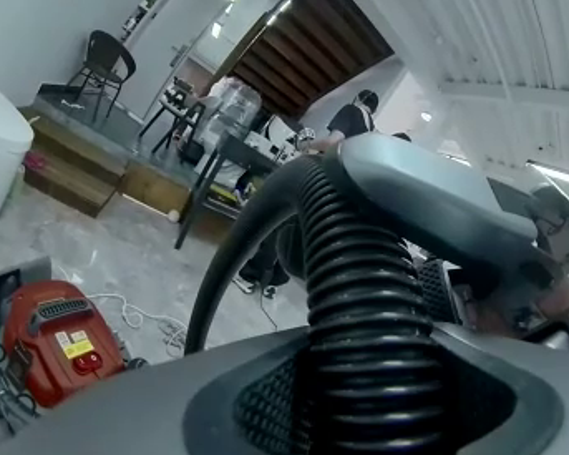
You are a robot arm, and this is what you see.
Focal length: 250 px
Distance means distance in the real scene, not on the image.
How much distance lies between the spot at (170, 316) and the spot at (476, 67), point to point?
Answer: 3.32m.
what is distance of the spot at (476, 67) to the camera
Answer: 1.78m.
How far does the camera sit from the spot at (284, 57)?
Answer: 3.05m.
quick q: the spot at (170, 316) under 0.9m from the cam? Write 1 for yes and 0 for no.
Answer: 0
